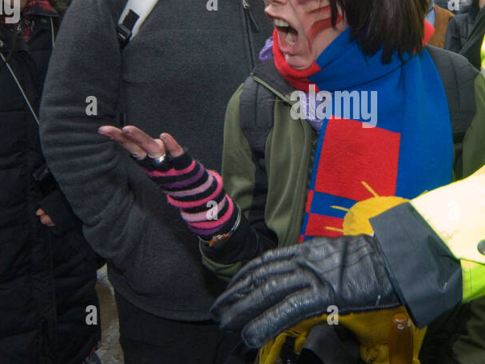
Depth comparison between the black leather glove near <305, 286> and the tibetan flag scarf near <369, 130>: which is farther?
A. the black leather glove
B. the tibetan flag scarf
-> B.
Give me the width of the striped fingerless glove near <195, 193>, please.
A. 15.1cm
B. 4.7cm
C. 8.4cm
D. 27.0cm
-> C.
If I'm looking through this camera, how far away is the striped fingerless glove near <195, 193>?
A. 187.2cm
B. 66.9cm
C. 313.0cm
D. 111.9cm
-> D.
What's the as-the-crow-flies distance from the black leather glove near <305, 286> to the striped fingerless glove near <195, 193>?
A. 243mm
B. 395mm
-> B.
